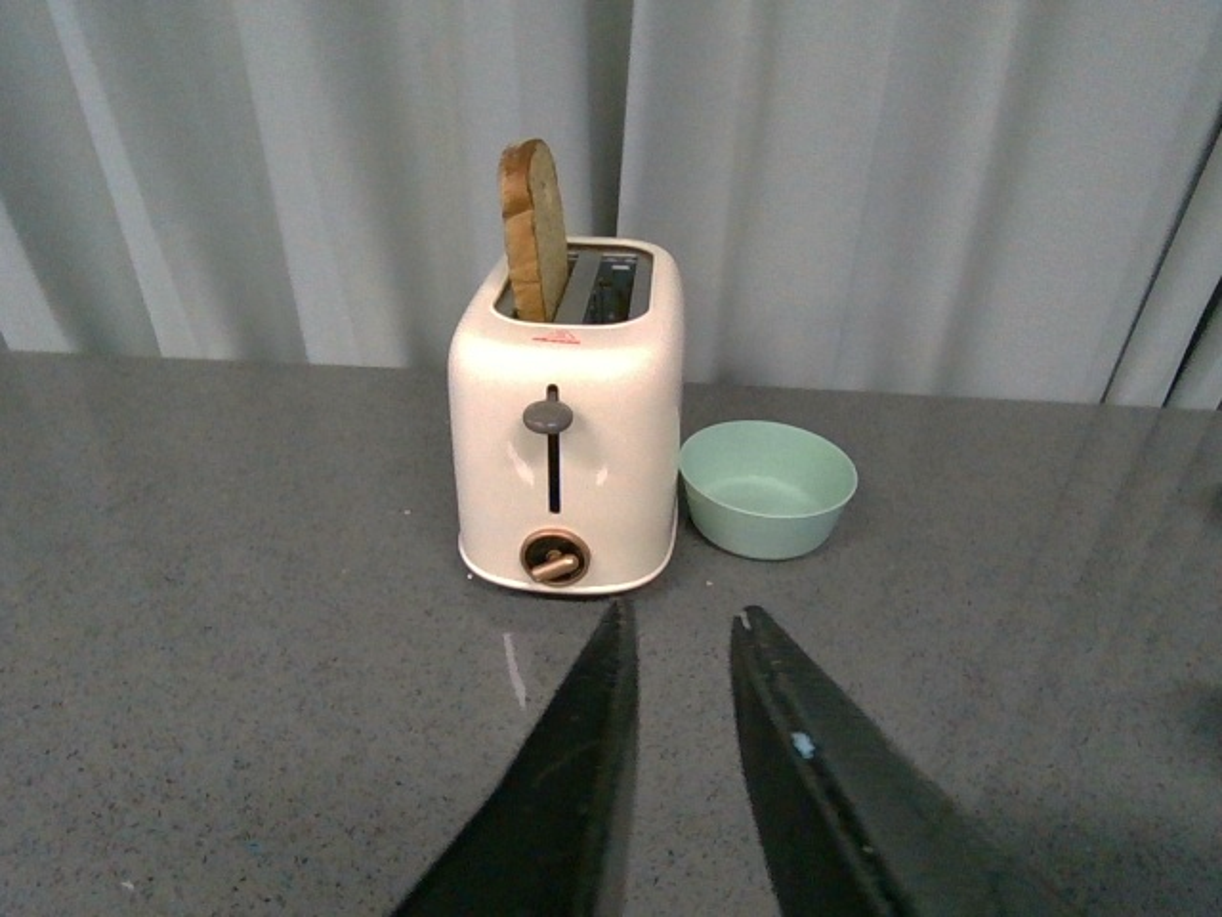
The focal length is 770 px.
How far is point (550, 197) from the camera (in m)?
0.48
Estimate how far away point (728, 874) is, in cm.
32.0
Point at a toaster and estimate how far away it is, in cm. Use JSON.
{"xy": [566, 402], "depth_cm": 37.8}
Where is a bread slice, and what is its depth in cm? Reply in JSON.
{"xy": [537, 243], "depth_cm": 43.1}
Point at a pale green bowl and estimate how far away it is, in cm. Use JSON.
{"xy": [770, 488], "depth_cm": 57.0}
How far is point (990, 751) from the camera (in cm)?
37.6
